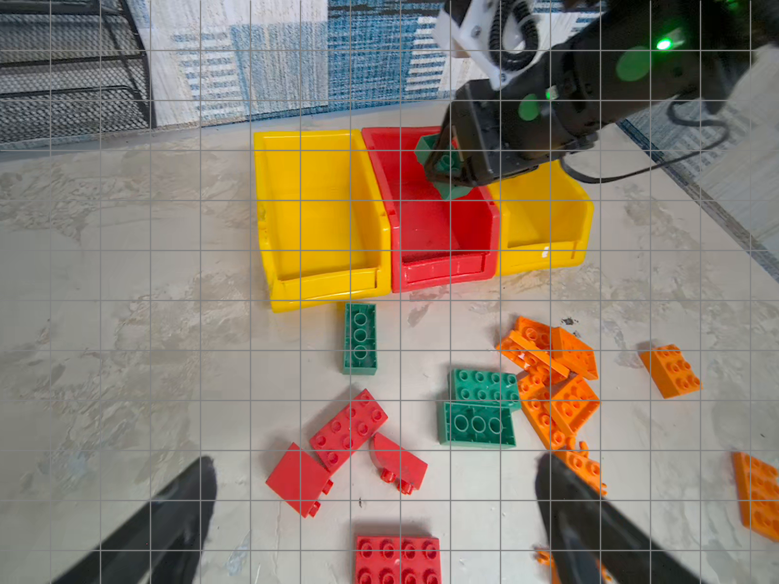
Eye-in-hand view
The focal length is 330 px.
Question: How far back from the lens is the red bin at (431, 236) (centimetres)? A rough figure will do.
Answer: 41 centimetres.

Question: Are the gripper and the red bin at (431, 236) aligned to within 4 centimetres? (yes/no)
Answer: No.

